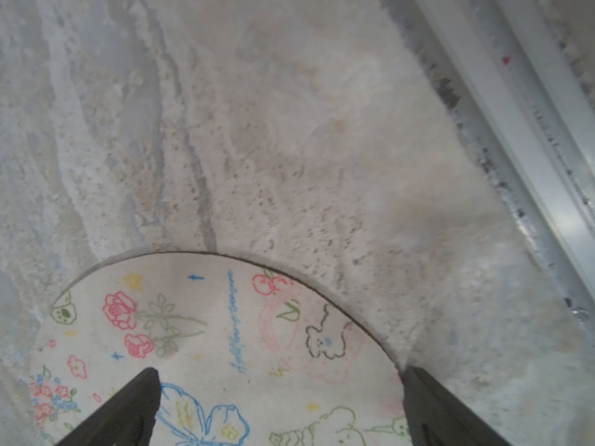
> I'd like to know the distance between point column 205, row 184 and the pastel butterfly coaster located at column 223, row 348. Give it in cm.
~6.1cm
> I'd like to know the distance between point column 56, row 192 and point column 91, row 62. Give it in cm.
~4.8cm
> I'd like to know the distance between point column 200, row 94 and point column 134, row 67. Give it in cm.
~2.5cm
